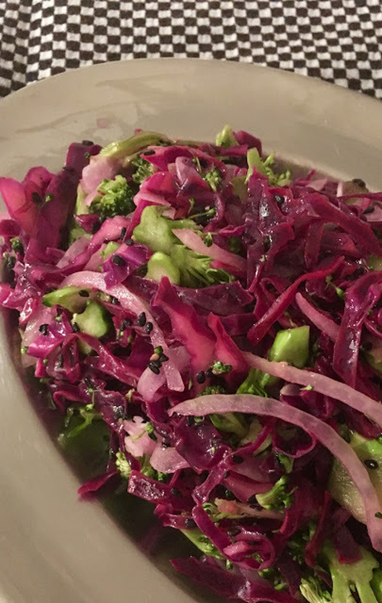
Side to side, the width of the green broccoli piece at [175, 251] is about 2 centimeters.
